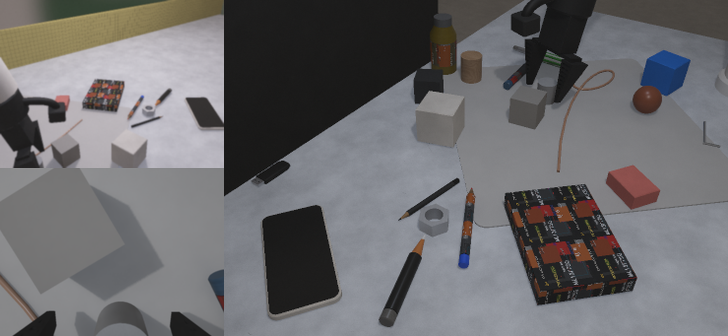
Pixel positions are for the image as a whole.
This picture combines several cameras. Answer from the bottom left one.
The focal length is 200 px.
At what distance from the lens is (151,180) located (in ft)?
0.402

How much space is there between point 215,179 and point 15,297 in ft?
0.474

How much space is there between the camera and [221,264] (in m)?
0.125

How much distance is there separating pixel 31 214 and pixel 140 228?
66 millimetres

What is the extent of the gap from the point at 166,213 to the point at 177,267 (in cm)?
3.5

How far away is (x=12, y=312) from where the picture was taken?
131 mm

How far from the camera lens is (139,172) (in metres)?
0.122

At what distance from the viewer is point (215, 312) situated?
127 millimetres

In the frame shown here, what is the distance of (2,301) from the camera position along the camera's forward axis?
0.430 feet

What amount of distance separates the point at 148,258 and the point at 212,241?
0.136 ft

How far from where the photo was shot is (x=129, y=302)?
0.129 metres

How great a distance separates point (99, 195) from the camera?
0.124 metres

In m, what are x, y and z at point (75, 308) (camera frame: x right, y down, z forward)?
(-0.023, 0.037, 0.130)

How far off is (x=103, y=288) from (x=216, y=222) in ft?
0.271

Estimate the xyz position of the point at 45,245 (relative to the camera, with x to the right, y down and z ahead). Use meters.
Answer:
(-0.028, -0.003, 0.085)

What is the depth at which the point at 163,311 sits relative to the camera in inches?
5.05

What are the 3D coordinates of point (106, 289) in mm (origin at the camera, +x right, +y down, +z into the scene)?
(-3, 24, 128)
